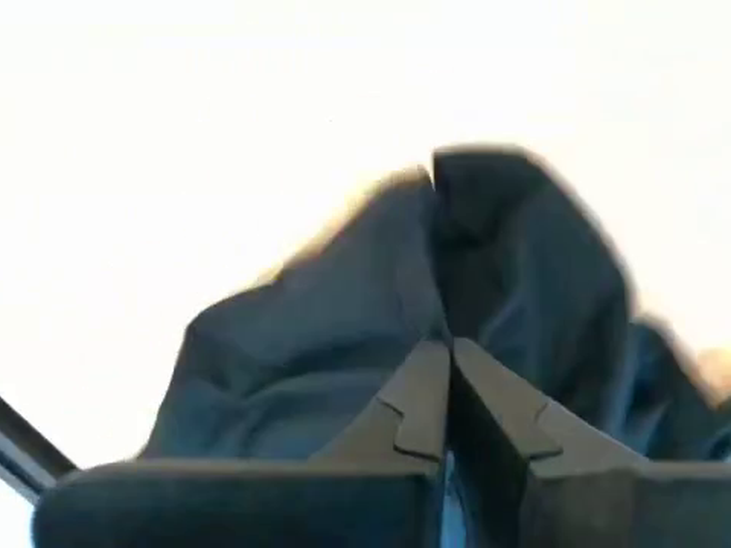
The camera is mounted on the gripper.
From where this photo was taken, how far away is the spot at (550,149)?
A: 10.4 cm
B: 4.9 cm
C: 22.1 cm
C
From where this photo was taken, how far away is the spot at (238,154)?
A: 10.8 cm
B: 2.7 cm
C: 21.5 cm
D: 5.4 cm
C
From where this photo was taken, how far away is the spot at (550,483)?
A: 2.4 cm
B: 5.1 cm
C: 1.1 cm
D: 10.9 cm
B
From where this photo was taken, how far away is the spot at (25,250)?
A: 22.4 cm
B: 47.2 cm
A
